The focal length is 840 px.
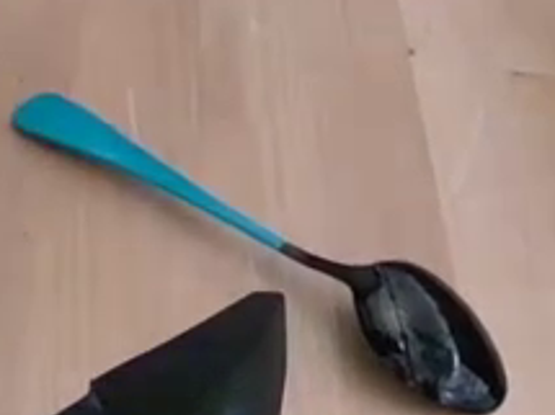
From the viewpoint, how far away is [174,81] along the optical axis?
0.338 meters

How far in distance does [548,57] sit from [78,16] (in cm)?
21.2

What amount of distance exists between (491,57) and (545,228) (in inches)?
3.72

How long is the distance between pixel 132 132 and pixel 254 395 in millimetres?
241

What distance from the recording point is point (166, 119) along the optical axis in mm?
327

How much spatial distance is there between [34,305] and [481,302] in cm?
15.2

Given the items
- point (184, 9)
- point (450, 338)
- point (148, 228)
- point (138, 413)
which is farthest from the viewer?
point (184, 9)

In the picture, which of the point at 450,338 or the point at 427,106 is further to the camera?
the point at 427,106

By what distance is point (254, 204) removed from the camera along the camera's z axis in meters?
0.311

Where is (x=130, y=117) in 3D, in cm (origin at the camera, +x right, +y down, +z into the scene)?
(-5.4, -3.4, 32.5)

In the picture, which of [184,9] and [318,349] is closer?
[318,349]

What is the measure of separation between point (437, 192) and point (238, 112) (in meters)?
0.085

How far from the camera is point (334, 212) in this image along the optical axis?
0.315m

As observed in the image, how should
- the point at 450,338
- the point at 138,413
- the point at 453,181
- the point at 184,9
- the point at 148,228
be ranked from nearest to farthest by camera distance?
the point at 138,413
the point at 450,338
the point at 148,228
the point at 453,181
the point at 184,9

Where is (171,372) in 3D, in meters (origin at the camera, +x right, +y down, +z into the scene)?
(-0.010, 0.016, 0.082)

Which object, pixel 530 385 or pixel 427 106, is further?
pixel 427 106

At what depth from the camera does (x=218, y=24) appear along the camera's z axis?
1.185ft

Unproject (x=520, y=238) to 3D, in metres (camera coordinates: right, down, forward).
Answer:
(0.096, 0.012, 0.323)

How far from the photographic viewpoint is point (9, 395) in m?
0.259

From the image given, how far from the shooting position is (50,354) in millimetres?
268

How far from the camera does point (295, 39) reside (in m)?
0.363

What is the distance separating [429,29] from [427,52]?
16mm

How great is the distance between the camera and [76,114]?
12.22 inches
